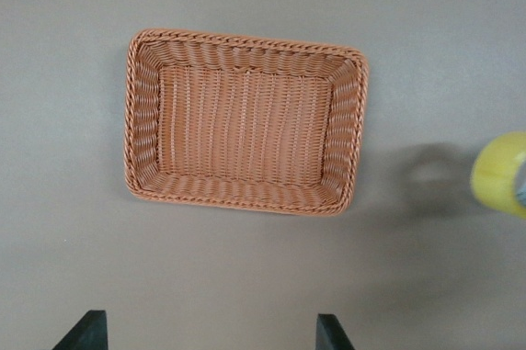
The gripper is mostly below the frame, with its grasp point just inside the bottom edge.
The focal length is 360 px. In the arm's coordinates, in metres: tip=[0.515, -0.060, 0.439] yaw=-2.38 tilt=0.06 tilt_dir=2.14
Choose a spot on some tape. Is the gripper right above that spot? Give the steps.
Tape: pixel (501, 174)
Where the gripper would land: (229, 209)
Error right in the picture: about 0.292 m
Error up in the picture: about 0.050 m
Picture right, in the arm's axes = (cos(yaw), sin(yaw)) = (cos(-2.38), sin(-2.38)) = (-0.724, -0.690)
Picture up, in the arm's axes = (-sin(yaw), cos(yaw)) = (0.690, -0.724)
Move = error right * picture right + error up * picture up = 0.292 * (-0.724, -0.690) + 0.050 * (0.690, -0.724) = (-0.177, -0.238) m
Target = tip + move = (0.515, -0.060) + (-0.177, -0.238) = (0.338, -0.298) m
Distance to move = sqrt((-0.177)^2 + (-0.238)^2) = 0.297 m
Lined up (within 0.02 m)? 0.297 >= 0.02, so no
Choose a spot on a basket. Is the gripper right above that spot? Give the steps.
Basket: pixel (245, 119)
Where the gripper would land: (229, 209)
Error right in the picture: about 0.026 m
Error up in the picture: about 0.123 m
Picture right, in the arm's axes = (cos(yaw), sin(yaw)) = (cos(-2.38), sin(-2.38)) = (-0.724, -0.690)
Picture up, in the arm's axes = (-sin(yaw), cos(yaw)) = (0.690, -0.724)
Move = error right * picture right + error up * picture up = 0.026 * (-0.724, -0.690) + 0.123 * (0.690, -0.724) = (0.066, -0.107) m
Target = tip + move = (0.515, -0.060) + (0.066, -0.107) = (0.581, -0.167) m
Distance to move = sqrt(0.066^2 + (-0.107)^2) = 0.126 m
Lined up (within 0.02 m)? 0.126 >= 0.02, so no
